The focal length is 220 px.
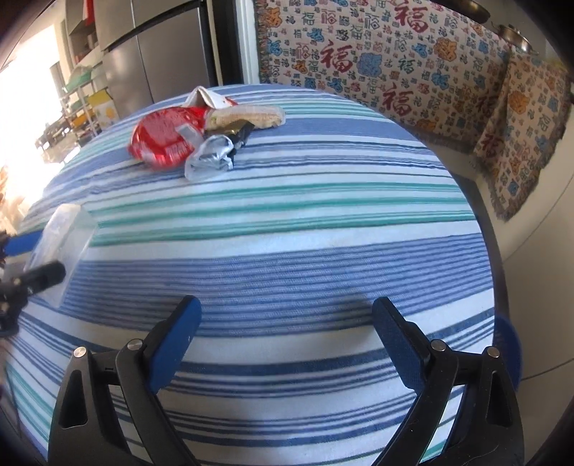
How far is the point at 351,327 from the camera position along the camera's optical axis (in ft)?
0.375

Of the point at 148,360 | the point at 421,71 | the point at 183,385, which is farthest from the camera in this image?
the point at 421,71

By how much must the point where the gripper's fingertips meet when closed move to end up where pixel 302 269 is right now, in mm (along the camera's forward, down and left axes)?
(7, -17, -10)

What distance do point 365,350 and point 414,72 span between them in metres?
0.862

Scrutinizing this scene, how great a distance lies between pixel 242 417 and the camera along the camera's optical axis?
0.086m

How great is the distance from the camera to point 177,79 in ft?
2.487

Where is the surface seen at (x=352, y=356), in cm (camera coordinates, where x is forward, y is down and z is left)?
(10.4, 6.4, -3.7)

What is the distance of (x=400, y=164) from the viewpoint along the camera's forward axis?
0.202 meters

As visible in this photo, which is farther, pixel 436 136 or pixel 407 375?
pixel 436 136

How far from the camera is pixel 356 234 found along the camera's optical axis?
0.151m

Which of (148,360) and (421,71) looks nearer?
(148,360)

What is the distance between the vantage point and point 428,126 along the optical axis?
2.145ft

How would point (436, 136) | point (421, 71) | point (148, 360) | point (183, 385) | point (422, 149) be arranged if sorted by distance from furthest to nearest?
1. point (436, 136)
2. point (421, 71)
3. point (422, 149)
4. point (183, 385)
5. point (148, 360)

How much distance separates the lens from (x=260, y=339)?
112mm

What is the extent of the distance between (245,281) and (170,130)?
0.564 ft

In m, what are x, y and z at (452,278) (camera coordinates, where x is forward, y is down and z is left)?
(0.127, 0.030, -0.124)

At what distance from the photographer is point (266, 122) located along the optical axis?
0.735ft

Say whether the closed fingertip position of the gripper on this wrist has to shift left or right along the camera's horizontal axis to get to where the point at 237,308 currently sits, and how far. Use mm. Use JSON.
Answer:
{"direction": "left", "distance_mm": 28}

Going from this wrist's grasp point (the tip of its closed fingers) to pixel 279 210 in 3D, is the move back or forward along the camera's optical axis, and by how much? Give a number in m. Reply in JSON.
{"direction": "forward", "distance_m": 0.035}

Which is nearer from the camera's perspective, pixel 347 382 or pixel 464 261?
pixel 347 382

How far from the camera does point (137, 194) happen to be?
0.599 feet

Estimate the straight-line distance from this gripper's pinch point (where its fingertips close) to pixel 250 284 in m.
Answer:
0.023

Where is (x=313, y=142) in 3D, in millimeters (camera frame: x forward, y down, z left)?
(221, -103, -31)

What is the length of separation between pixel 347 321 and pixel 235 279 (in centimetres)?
7.1

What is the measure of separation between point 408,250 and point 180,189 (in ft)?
0.634

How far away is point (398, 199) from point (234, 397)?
0.615 ft

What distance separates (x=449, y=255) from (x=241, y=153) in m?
0.211
